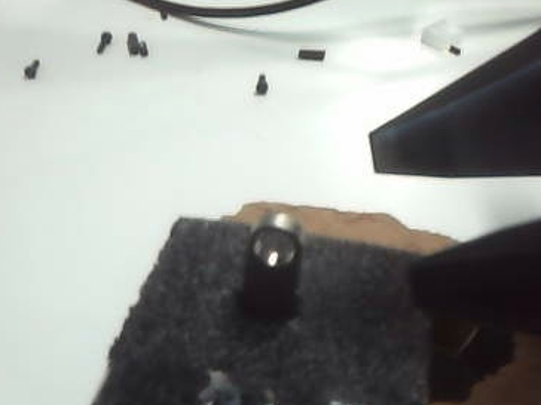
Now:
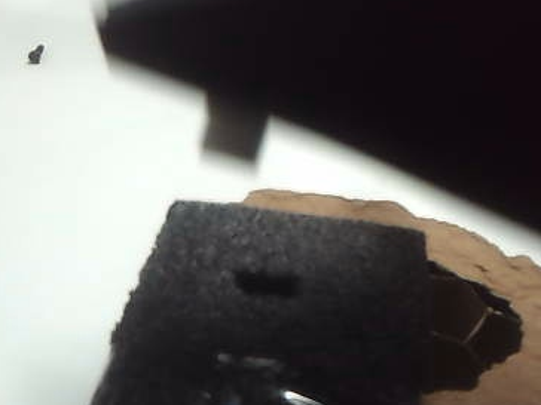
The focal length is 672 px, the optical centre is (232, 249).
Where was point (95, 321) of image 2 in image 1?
[95, 336]
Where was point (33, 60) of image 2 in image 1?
[29, 74]
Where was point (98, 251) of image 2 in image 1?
[93, 265]
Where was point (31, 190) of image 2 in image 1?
[27, 205]
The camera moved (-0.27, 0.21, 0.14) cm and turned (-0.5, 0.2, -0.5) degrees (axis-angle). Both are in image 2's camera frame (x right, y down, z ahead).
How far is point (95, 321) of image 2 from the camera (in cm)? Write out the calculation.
Match in image 1: (95, 336)
Lens distortion: small
Corrected for the turn = (95, 336) rotated by (0.5, -0.2, 0.5) degrees = (92, 329)
Shift in y = 329 − 321 = 8 px, too small to triangulate
Depth by eye ≈ 19.3 cm
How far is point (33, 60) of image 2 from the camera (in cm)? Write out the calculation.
Match in image 1: (29, 74)
Lens distortion: small
Corrected for the turn = (29, 74) rotated by (0.5, -0.2, 0.5) degrees = (28, 66)
Shift in y = 66 − 60 = 6 px, too small to triangulate
Depth by eye ≈ 29.0 cm
